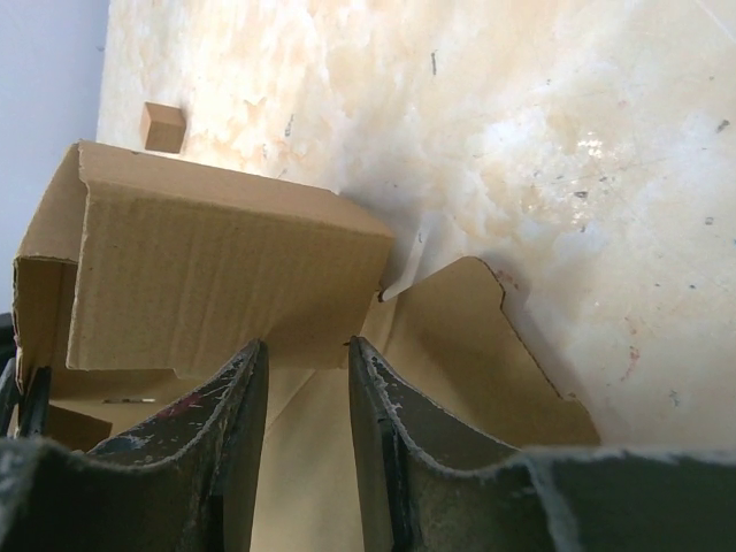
the spot at pixel 52,389 distance from viewpoint: 7 inches
greater camera distance (the cardboard scrap seen at 163,127, the desk seen at 581,138): The cardboard scrap
camera depth of the spot at pixel 265,503: 10 inches
measured distance the cardboard scrap seen at 163,127 to the desk seen at 581,138: 12 inches
